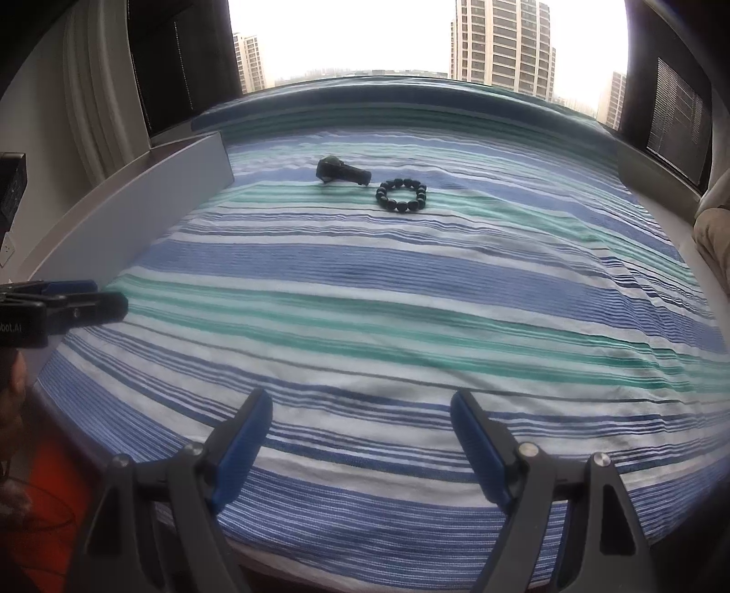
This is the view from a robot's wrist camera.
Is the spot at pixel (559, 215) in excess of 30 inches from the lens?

No.

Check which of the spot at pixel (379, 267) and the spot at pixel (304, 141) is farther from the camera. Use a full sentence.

Between the spot at pixel (379, 267) and the spot at pixel (304, 141), the one lying at greater depth is the spot at pixel (304, 141).

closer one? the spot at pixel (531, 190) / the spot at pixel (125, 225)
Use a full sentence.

Of the spot at pixel (531, 190) and the spot at pixel (125, 225), the one in front from the camera's view is the spot at pixel (125, 225).

